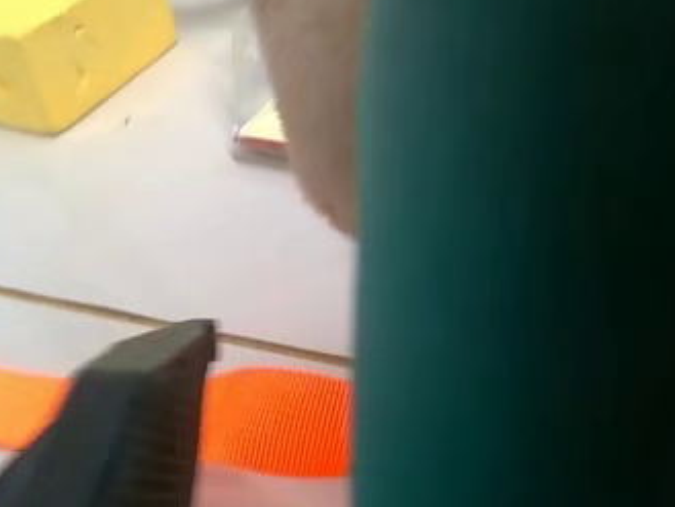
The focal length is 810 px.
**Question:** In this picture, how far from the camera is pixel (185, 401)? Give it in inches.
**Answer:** Its depth is about 3.3 inches.

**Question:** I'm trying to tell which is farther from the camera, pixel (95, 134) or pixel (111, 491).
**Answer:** It would be pixel (95, 134).

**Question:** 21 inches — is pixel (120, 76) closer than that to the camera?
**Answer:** Yep

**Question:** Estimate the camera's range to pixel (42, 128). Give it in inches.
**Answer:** 13.7 inches, roughly.

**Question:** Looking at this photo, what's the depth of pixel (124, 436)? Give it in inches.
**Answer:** 2.7 inches.

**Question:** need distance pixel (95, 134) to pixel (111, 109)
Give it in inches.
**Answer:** Best guess: 0.8 inches.

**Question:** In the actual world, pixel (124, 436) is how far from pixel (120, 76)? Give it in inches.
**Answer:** ~12.7 inches

